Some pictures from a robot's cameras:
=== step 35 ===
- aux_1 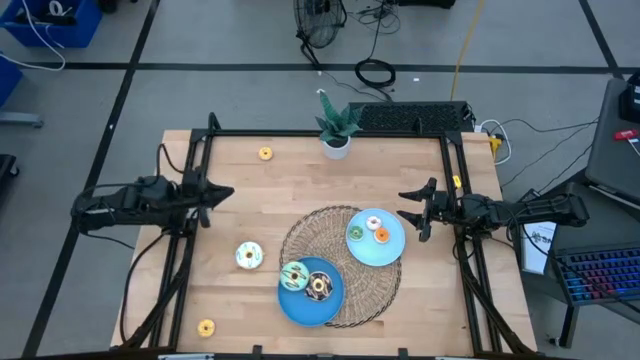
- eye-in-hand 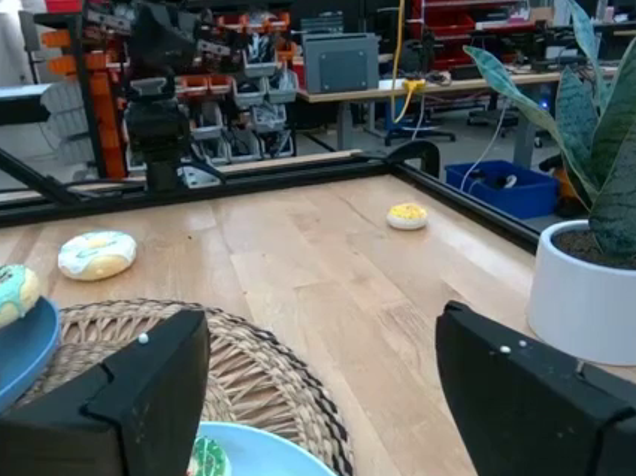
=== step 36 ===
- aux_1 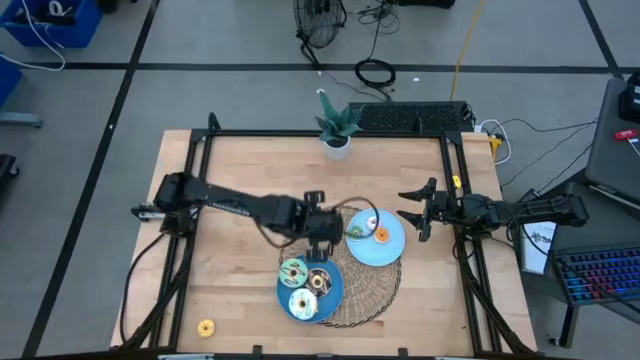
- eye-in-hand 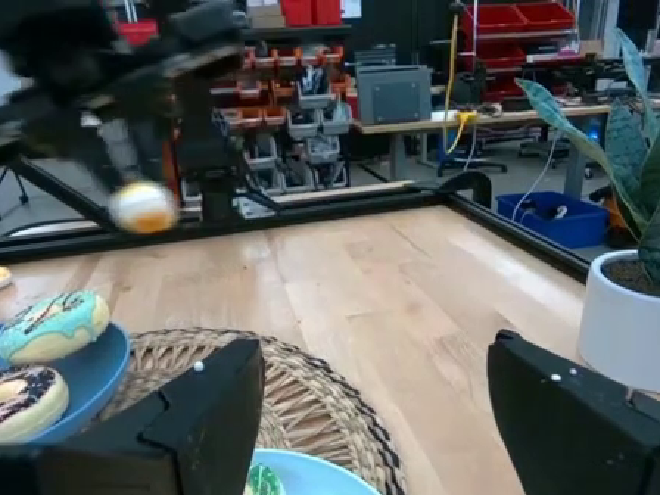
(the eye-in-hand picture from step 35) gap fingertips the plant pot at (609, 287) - 11.8 inches
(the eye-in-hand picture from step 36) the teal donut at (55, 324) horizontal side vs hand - Left
